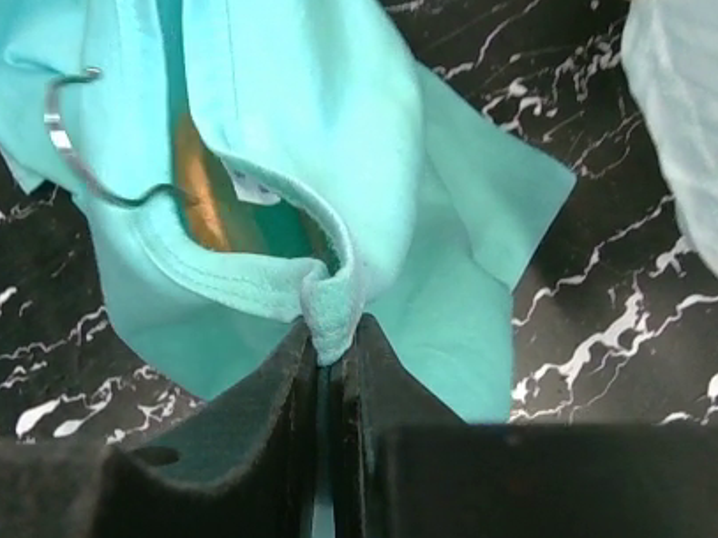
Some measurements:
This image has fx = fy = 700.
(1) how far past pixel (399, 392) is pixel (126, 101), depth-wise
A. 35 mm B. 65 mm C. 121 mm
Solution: B
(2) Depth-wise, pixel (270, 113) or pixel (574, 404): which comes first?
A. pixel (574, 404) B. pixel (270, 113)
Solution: B
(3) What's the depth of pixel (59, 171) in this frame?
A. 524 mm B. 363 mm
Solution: B
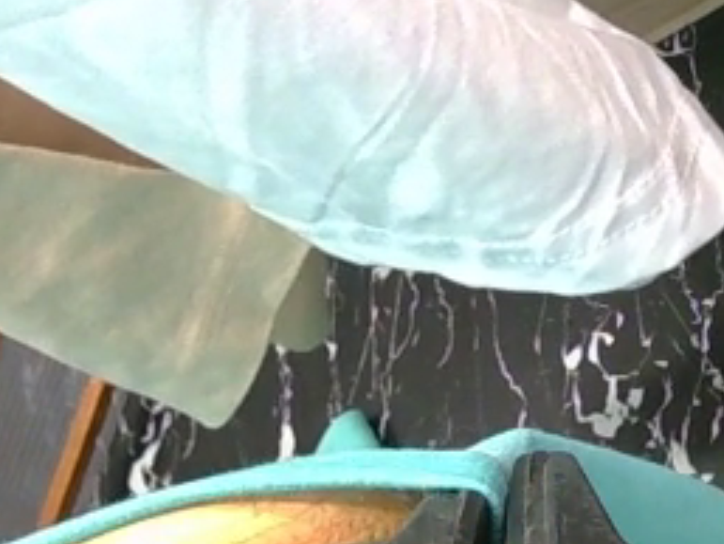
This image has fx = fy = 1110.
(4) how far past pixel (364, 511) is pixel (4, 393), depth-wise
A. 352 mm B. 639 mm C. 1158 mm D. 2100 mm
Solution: B
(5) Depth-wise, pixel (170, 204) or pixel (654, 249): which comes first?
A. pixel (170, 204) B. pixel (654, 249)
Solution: B
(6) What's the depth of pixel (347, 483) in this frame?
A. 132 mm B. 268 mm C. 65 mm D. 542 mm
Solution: A
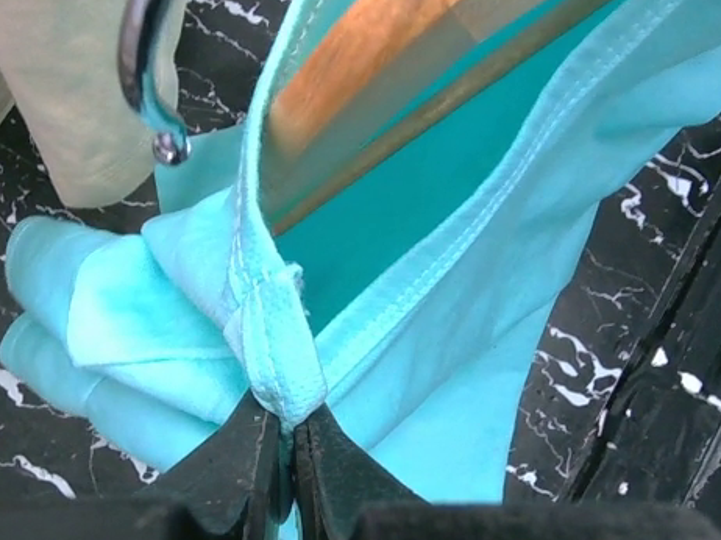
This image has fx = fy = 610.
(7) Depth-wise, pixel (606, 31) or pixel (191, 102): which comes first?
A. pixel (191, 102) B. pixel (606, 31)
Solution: B
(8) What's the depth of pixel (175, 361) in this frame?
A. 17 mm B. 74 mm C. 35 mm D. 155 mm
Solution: D
